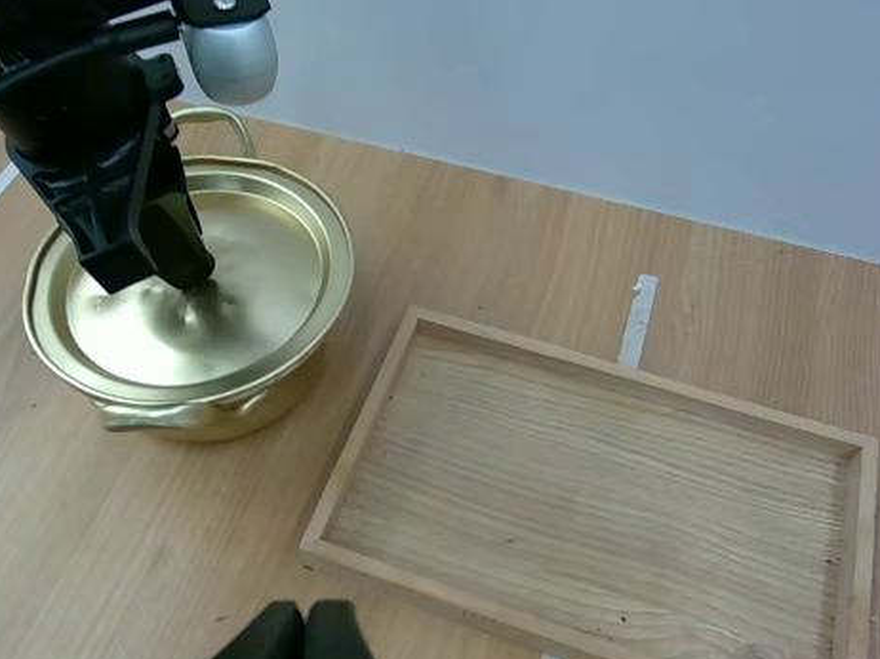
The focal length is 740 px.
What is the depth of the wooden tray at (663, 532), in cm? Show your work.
Physical span ≈ 25.9 cm
Edges: (358, 419), (869, 603)
Apparent span = √((869 − 358)² + (603 − 419)²) = 543 px
Depth = focal length × physical span / apparent span = 740 × 25.9 / 543 = 35.3 cm
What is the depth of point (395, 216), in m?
0.498
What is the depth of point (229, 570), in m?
0.379
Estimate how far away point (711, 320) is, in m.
0.449
